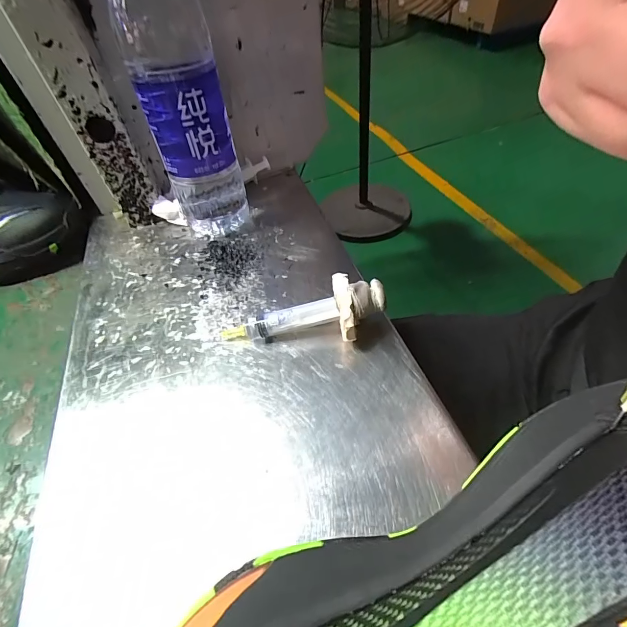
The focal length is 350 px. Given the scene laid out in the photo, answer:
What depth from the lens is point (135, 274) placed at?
0.317 m

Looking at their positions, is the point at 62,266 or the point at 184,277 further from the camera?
the point at 62,266

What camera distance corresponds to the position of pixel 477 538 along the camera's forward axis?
0.333 feet

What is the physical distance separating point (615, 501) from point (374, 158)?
2221 millimetres

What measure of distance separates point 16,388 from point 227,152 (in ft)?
0.855

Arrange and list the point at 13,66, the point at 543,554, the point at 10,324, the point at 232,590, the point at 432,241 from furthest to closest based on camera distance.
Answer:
the point at 432,241 > the point at 10,324 > the point at 13,66 > the point at 232,590 > the point at 543,554

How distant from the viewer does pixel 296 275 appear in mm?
295

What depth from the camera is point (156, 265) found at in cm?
32.2

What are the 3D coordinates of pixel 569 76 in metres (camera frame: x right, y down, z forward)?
(0.087, -0.080, 0.118)

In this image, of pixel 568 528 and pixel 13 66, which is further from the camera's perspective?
pixel 13 66

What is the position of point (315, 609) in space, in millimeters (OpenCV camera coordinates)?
(1, 82, 97)

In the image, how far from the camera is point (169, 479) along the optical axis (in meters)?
0.212

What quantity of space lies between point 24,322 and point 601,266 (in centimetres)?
199.0

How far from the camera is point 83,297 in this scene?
0.991 feet

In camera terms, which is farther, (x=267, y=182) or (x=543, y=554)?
(x=267, y=182)

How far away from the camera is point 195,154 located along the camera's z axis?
0.278 meters

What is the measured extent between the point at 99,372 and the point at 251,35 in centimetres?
31.8

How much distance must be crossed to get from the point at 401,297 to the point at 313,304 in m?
1.174

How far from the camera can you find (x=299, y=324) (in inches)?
9.50

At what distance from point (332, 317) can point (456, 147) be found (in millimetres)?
2111

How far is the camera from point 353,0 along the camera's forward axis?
1117mm

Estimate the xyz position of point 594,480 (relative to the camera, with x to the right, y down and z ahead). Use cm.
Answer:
(7.7, 4.5, 9.5)

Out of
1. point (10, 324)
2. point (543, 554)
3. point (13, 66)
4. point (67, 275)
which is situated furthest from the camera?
point (67, 275)
